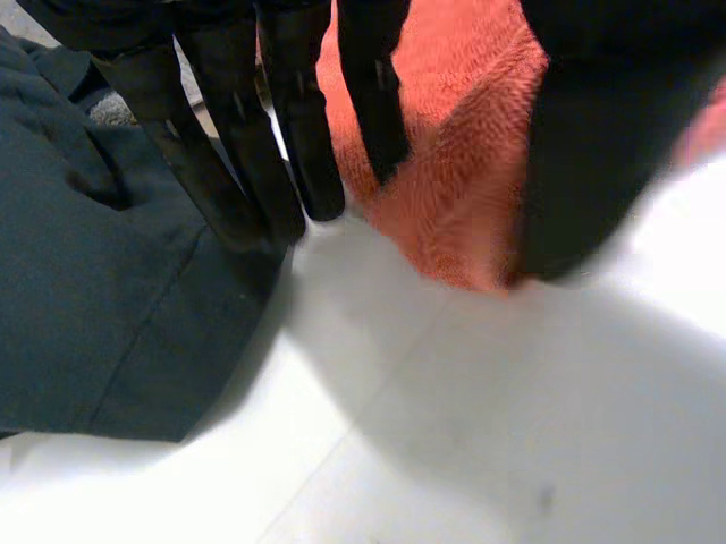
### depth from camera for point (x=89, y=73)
26.1 centimetres

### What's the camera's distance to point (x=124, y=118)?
24.8 centimetres

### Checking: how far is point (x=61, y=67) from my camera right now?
26.8 centimetres

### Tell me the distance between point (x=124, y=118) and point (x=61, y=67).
6.5 centimetres

